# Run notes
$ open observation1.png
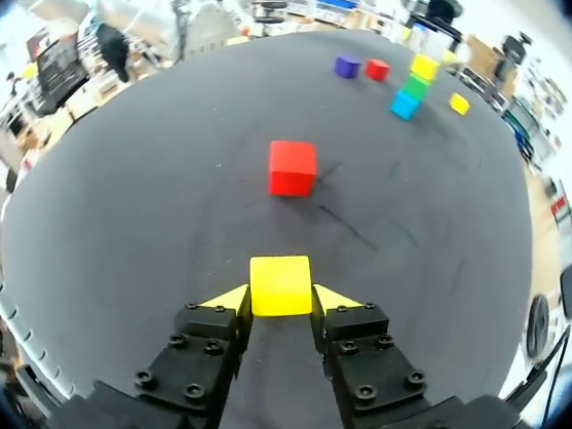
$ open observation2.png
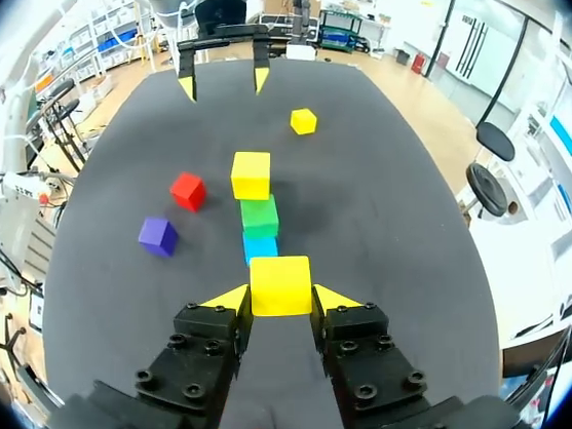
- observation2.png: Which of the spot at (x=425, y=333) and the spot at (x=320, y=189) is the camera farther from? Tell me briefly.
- The spot at (x=320, y=189) is further away.
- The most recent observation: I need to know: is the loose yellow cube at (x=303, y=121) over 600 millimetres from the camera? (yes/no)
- No
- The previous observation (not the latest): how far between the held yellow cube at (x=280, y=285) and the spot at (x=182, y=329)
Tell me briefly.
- Straight line: 51 millimetres.
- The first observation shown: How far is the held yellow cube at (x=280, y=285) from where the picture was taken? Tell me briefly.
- Approximately 100 millimetres.
